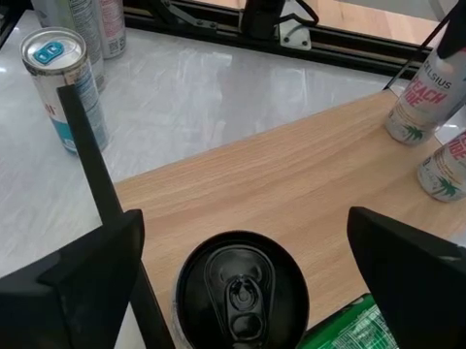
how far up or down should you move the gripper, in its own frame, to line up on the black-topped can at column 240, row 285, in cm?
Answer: down by 3.3
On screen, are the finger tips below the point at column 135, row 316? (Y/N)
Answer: N
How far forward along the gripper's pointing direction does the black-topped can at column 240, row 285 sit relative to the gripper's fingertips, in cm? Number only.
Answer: 0.9
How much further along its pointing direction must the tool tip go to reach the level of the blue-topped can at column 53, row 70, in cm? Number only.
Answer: 16.9
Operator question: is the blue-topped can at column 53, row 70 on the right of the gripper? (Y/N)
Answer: N
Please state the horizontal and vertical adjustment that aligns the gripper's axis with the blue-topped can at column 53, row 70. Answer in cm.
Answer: left by 14.2, up by 4.6
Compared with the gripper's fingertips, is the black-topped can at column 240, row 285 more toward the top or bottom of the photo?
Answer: bottom
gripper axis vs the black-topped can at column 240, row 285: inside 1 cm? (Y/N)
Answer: N
